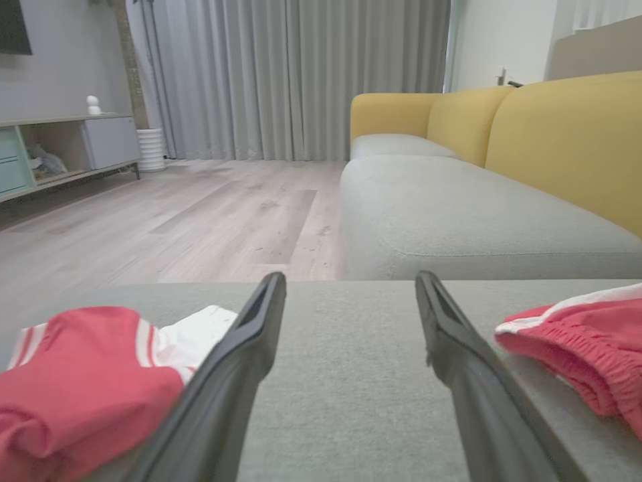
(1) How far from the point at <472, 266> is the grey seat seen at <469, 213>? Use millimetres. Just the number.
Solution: 156
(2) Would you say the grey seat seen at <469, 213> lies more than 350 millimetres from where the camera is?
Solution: Yep
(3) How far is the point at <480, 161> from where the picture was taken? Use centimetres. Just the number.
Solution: 155.2
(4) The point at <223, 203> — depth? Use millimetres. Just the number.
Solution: 2068
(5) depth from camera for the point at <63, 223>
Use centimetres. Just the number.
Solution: 177.9
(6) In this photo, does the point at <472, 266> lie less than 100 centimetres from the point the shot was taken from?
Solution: Yep
